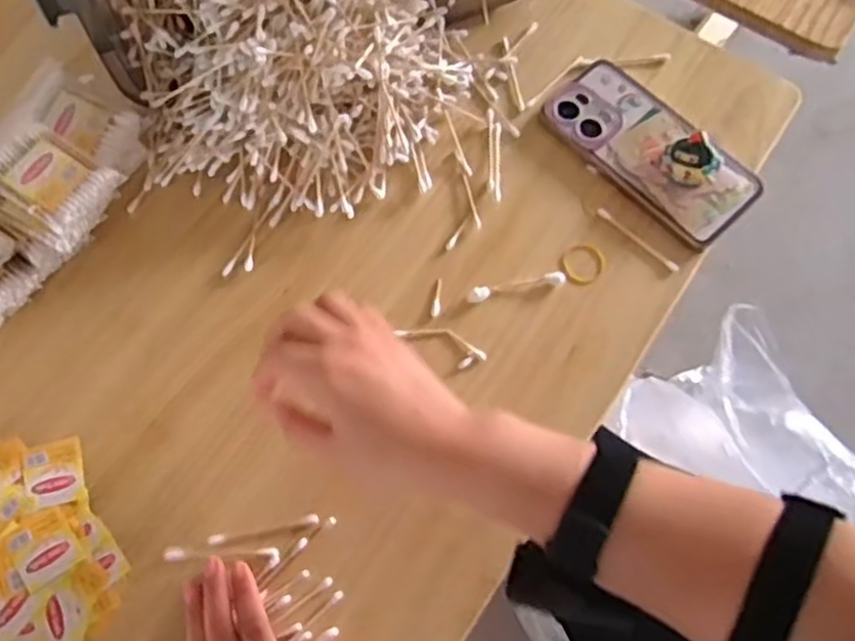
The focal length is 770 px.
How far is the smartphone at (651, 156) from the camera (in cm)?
57.8
